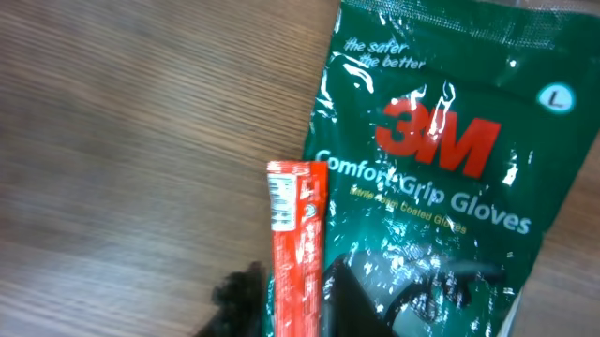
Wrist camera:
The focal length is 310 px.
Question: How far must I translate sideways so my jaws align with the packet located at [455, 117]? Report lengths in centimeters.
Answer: 8.3 right

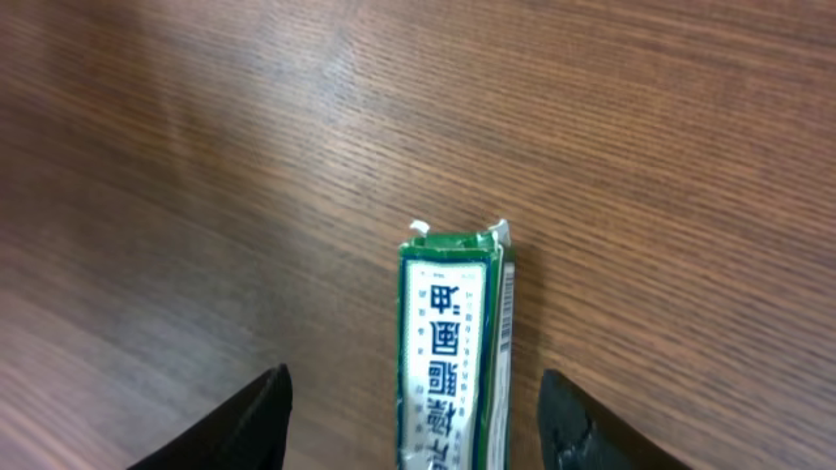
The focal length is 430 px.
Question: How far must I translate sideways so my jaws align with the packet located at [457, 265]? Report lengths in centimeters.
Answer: 1.1 right

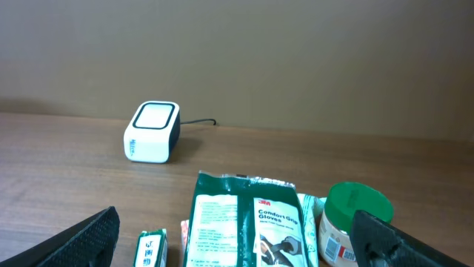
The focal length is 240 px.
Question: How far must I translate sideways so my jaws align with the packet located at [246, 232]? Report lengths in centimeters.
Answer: 1.2 right

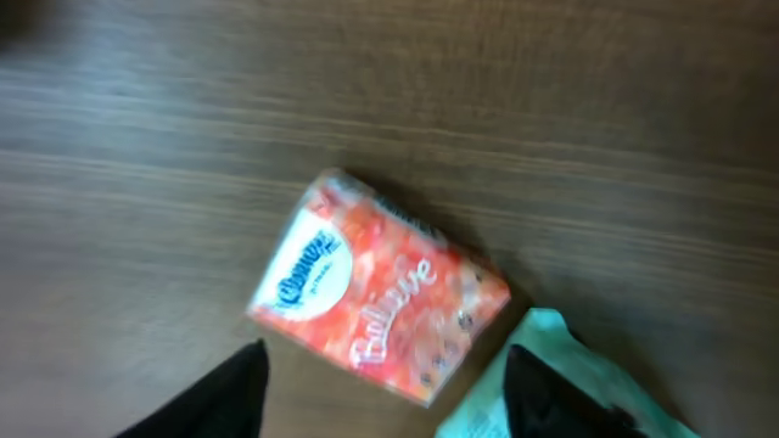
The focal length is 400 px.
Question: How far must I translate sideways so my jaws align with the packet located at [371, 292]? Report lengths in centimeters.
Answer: 0.4 left

